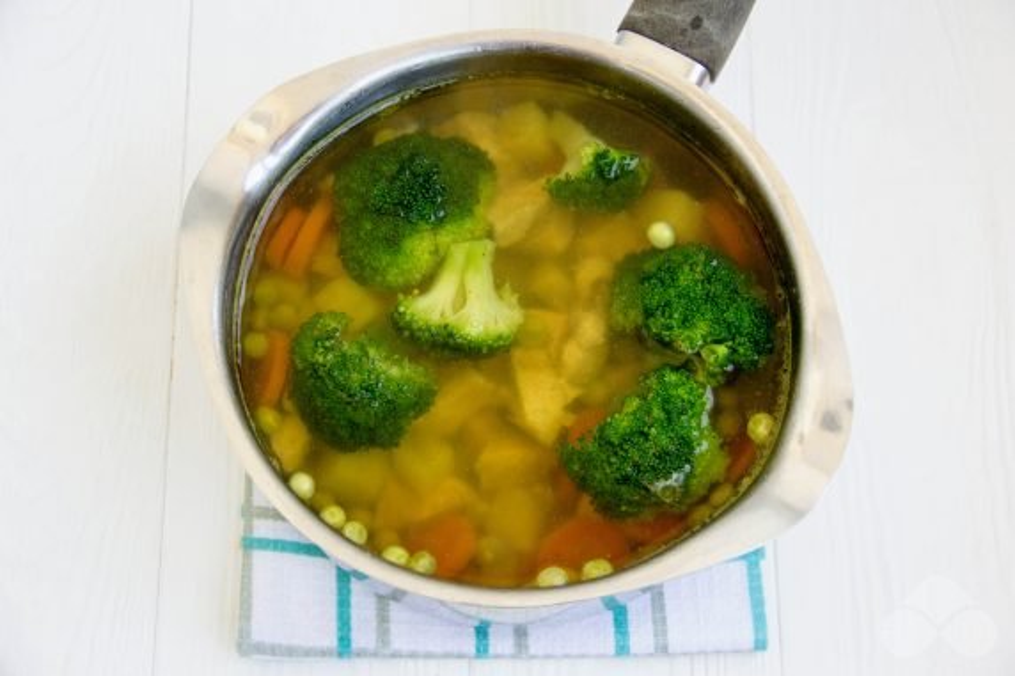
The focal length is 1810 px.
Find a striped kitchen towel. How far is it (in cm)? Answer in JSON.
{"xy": [424, 627], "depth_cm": 57.8}
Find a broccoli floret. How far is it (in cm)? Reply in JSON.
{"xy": [650, 449], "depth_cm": 52.6}
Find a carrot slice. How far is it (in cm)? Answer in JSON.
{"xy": [582, 543], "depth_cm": 53.4}
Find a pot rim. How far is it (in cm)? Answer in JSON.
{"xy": [318, 116], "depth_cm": 53.8}
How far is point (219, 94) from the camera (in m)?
0.636
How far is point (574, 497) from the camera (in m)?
0.539
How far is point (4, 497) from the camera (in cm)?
59.6
